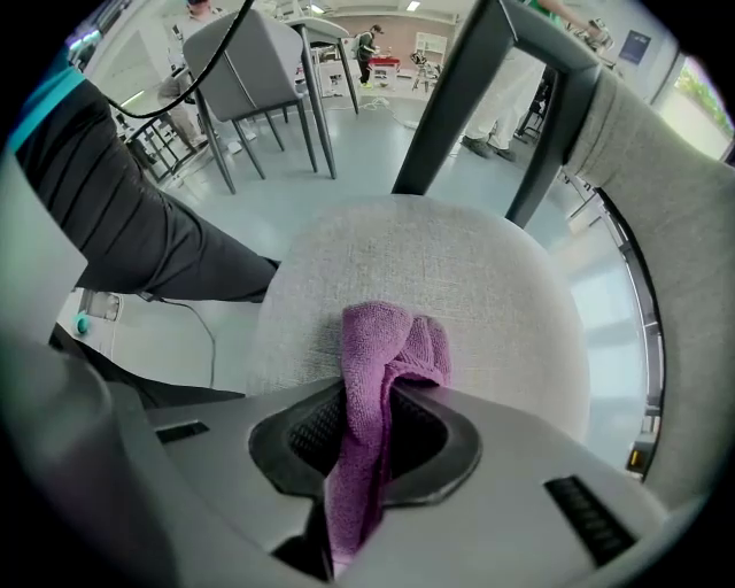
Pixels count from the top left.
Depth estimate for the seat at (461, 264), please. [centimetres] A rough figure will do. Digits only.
14
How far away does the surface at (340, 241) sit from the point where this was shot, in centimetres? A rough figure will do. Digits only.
14
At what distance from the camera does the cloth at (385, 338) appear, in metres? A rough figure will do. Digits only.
0.09
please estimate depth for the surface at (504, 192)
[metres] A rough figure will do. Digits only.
0.83
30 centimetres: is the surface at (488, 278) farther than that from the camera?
No.
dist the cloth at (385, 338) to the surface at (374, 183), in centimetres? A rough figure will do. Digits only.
91
